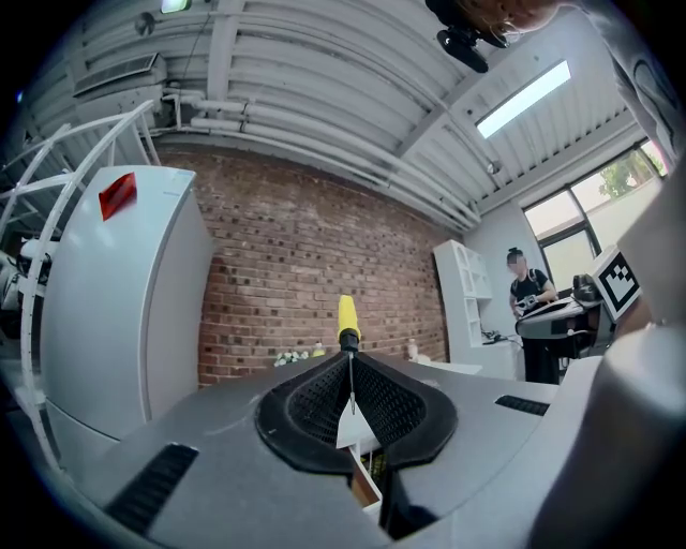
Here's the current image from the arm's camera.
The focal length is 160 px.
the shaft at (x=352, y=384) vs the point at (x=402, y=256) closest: The shaft at (x=352, y=384).
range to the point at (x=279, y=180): 120 centimetres.
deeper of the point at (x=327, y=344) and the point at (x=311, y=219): The point at (x=311, y=219).
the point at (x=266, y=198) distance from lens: 110 centimetres.
